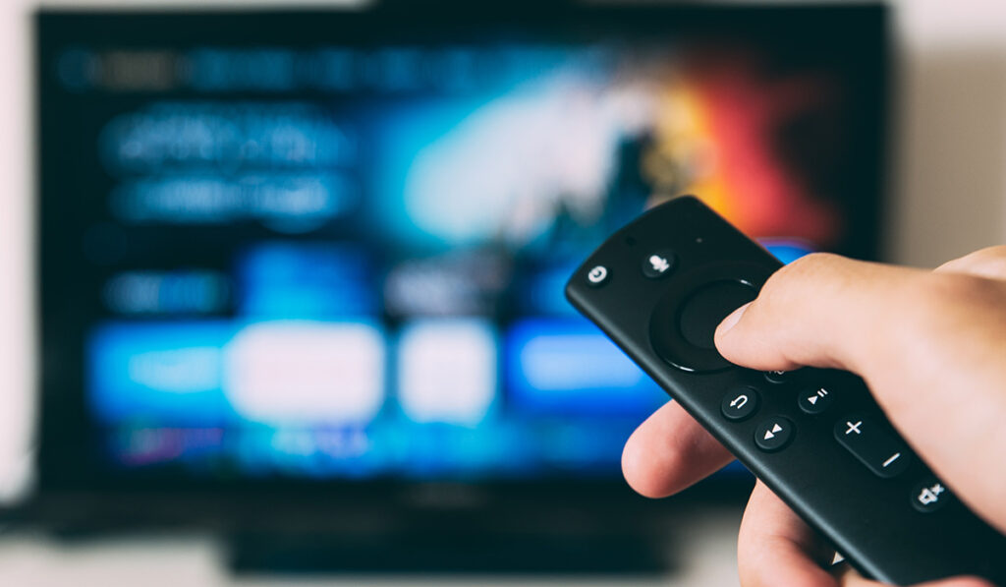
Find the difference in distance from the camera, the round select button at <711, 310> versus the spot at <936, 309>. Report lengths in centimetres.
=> 4.9 centimetres
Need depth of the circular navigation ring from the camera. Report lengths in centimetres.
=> 24.7 centimetres
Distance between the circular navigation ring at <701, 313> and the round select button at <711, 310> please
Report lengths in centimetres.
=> 0.2 centimetres
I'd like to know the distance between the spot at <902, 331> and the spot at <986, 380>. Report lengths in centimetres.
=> 1.6 centimetres
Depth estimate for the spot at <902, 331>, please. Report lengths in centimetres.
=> 19.9 centimetres
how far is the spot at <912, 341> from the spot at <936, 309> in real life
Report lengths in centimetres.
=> 0.7 centimetres
